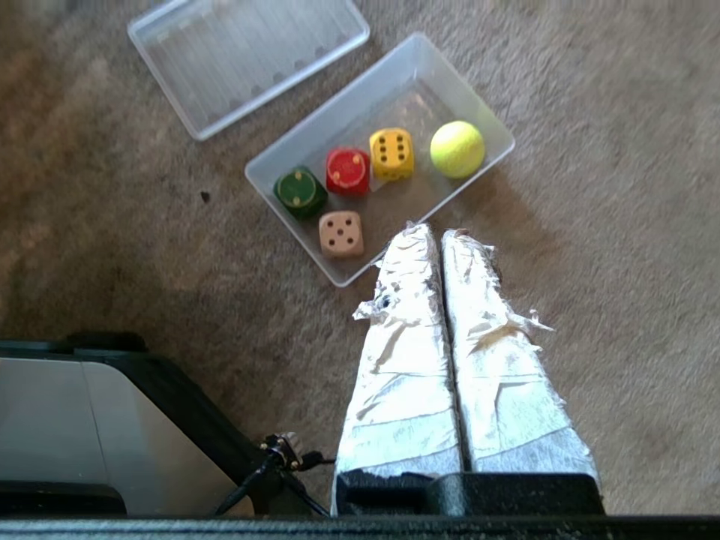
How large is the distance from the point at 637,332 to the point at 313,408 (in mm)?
429

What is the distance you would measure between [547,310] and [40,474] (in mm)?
541

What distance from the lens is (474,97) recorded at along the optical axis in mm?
563

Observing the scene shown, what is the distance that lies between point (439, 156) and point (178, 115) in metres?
0.353

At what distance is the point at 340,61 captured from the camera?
0.648 metres

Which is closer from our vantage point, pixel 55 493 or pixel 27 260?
pixel 55 493

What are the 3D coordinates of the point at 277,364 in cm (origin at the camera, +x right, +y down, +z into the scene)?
(-10.5, 12.0, 62.2)

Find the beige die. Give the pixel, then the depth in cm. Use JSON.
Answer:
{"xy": [340, 233], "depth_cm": 57.8}

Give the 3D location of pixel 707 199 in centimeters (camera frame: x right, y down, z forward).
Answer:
(46.1, -9.4, 60.3)

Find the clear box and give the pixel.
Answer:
(470, 105)

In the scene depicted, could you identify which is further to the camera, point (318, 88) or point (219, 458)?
point (318, 88)

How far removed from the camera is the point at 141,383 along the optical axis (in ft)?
1.246

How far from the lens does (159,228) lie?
647 mm

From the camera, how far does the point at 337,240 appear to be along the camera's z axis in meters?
0.575

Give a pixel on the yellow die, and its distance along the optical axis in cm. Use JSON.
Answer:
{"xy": [391, 153], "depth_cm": 57.8}

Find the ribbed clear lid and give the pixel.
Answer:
(247, 57)

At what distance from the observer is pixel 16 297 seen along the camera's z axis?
0.653 metres

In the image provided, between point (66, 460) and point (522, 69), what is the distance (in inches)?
25.78

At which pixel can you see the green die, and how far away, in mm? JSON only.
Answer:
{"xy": [298, 192], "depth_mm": 583}

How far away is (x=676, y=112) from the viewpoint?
2.015 ft

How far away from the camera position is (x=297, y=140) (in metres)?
0.590

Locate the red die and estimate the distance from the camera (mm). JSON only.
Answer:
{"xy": [346, 171], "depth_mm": 582}
